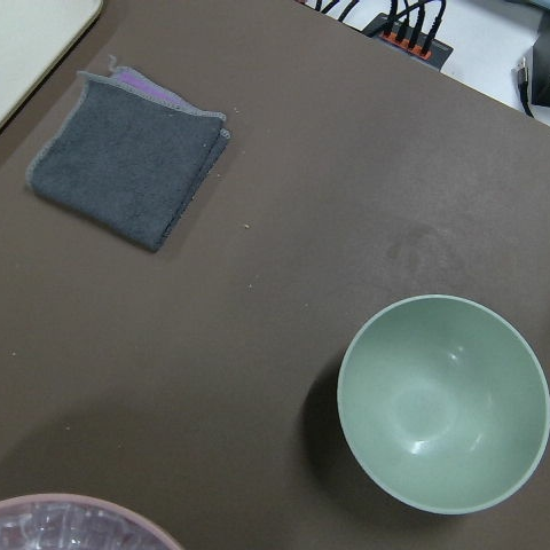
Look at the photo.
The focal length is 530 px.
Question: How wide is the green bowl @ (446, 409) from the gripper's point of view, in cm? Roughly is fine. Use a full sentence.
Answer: The estimated width of the green bowl @ (446, 409) is 13 centimetres.

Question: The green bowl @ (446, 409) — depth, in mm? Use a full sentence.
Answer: The camera is separated from the green bowl @ (446, 409) by 376 millimetres.

